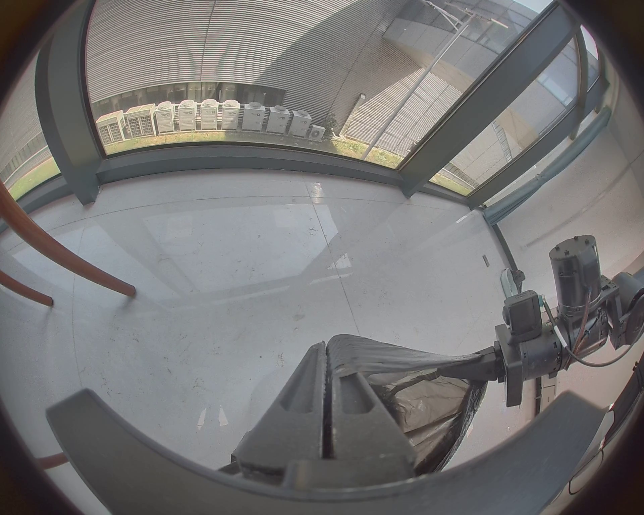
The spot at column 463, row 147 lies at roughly 62.3 centimetres from the camera.
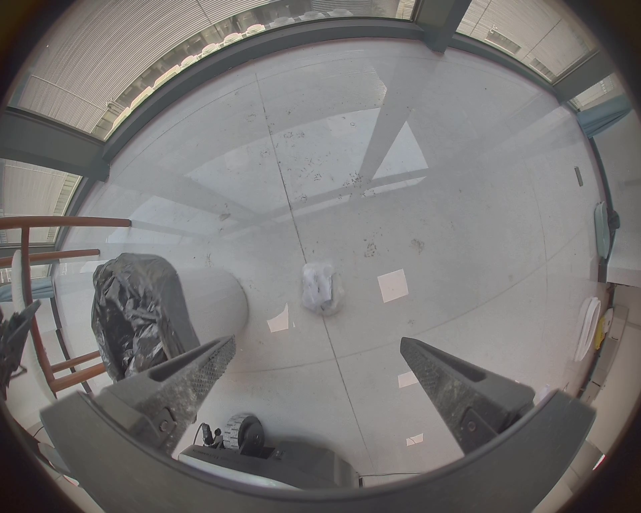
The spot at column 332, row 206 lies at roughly 36.3 centimetres from the camera.
